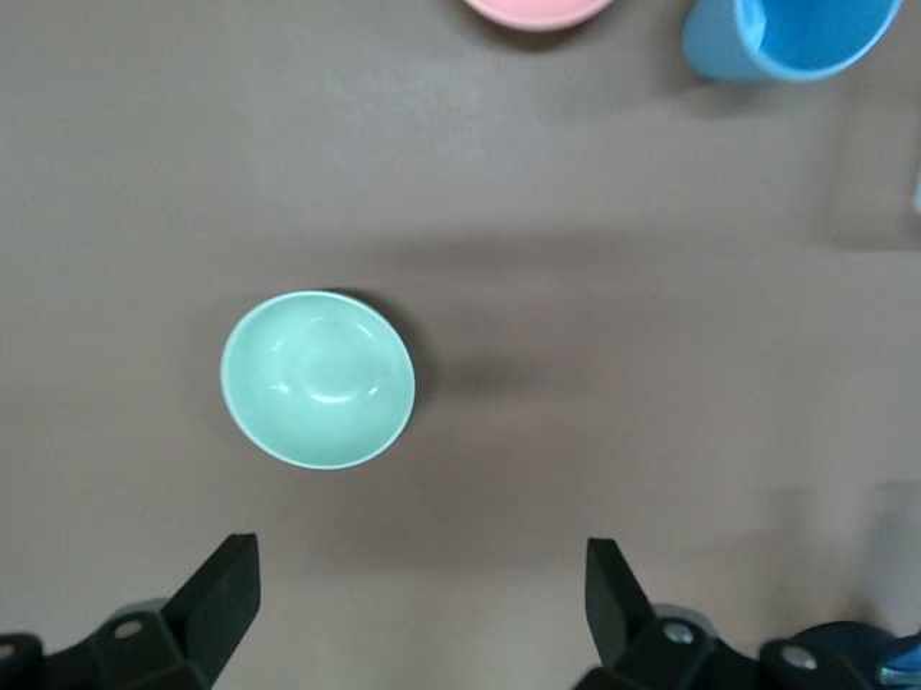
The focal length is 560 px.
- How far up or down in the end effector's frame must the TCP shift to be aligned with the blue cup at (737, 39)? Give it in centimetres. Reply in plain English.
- For the arm to point straight at the blue cup at (737, 39), its up/down shift in the gripper's own frame is 20.4 centimetres up.
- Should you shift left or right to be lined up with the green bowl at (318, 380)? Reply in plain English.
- The green bowl at (318, 380) is positioned to the gripper's left.
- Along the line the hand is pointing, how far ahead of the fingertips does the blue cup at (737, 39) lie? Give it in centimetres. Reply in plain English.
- Measured along the approach axis, the fingertips are short of the blue cup at (737, 39) by 14.6 centimetres.
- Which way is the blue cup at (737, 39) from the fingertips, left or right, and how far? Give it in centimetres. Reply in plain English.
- Laterally, the blue cup at (737, 39) lies away from the gripper tips by 15.4 centimetres right.
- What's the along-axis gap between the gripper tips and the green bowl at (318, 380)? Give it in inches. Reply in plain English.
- In the pointing direction, the distance still to close between the jaws and the green bowl at (318, 380) is 11.0 inches.
